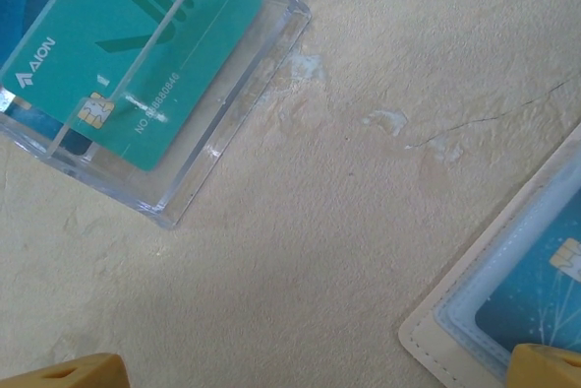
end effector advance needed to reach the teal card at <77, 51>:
0.073 m
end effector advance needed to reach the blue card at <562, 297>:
0.009 m
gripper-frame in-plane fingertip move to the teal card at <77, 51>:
0.082 m to the left; 0.068 m up
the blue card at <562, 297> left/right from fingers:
0.062 m to the right
